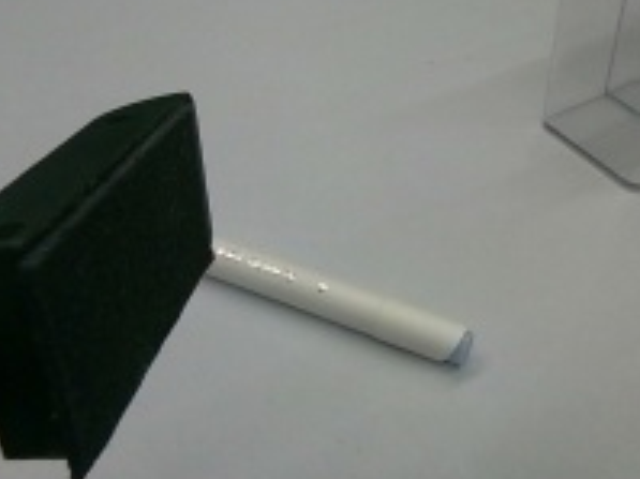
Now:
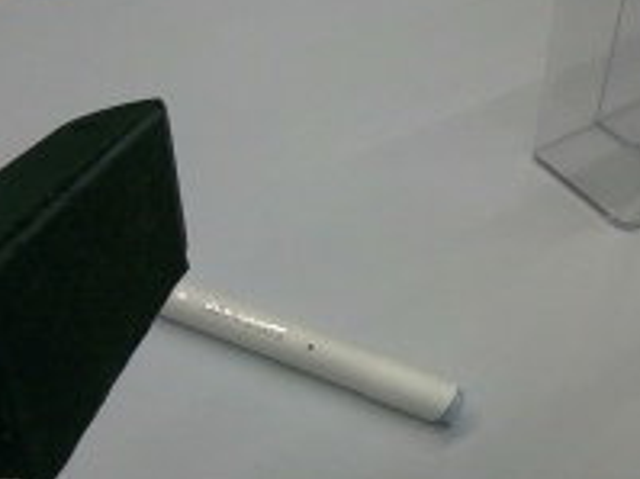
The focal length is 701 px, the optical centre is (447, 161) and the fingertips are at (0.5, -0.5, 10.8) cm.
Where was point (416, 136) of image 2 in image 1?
[427, 106]
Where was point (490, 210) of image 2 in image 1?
[500, 173]
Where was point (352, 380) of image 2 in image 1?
[362, 322]
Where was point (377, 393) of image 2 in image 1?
[387, 335]
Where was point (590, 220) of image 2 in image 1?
[599, 182]
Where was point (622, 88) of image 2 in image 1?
[628, 64]
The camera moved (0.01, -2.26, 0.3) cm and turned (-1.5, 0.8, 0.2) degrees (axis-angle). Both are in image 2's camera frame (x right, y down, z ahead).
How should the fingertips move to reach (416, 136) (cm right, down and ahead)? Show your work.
Match in image 1: (427, 106)
Lens distortion: small
With the camera's turn undone = (427, 106) rotated by (1.5, -0.8, -0.2) degrees = (417, 88)
Parallax in y = 88 - 136 = -48 px
Pixels from centre = 88 - 161 = -73 px
Depth = (focal length * move down - pixels from centre * move ahead) / parallax = (701 * (-2.26) - (-73) * 0.3) / (-48) = (-1584.26 - (-21.9)) / (-48) = -1562.36 / (-48) = 32.5 cm
Right of the camera = (x - centre x) * depth / focal length = (416 - 447) * 32.5 / 701 = -1.4 cm
Down from the camera = (y - centre y) * depth / focal length = (136 - 161) * 32.5 / 701 = -1.2 cm
Offset = (right, down, depth) - fingertips = (-1.4, -1.2, 32.5) - (0.5, -0.5, 10.8) = (-1.9, -0.7, 21.7) cm
Between the fingers? no
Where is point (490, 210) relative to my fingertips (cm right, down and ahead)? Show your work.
Match in image 1: (500, 173)
Lens distortion: small
With the camera's turn undone = (500, 173) rotated by (1.5, -0.8, -0.2) degrees = (490, 154)
Parallax in y = 154 - 210 = -56 px
Pixels from centre = 154 - 161 = -7 px
Depth = (focal length * move down - pixels from centre * move ahead) / parallax = (701 * (-2.26) - (-7) * 0.3) / (-56) = (-1584.26 - (-2.1)) / (-56) = -1582.16 / (-56) = 28.3 cm
Right of the camera = (x - centre x) * depth / focal length = (490 - 447) * 28.3 / 701 = 1.7 cm
Down from the camera = (y - centre y) * depth / focal length = (210 - 161) * 28.3 / 701 = 2.0 cm
Offset = (right, down, depth) - fingertips = (1.7, 2.0, 28.3) - (0.5, -0.5, 10.8) = (1.2, 2.5, 17.5) cm
Between the fingers? no
